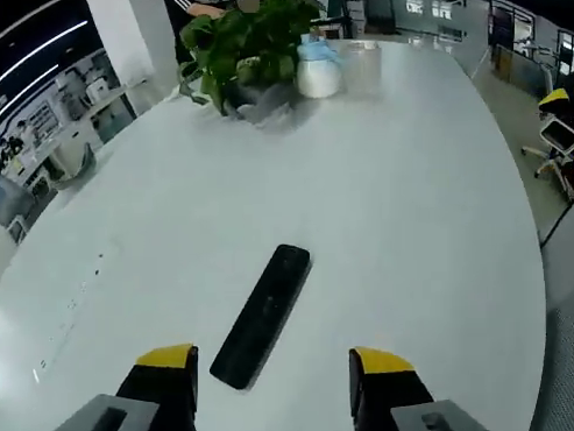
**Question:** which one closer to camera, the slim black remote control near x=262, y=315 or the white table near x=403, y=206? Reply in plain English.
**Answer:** Should be the slim black remote control.

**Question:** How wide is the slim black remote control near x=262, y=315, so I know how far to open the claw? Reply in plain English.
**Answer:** Approximately 43 millimeters.

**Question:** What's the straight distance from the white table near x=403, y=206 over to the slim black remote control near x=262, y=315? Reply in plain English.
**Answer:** About 211 millimeters.

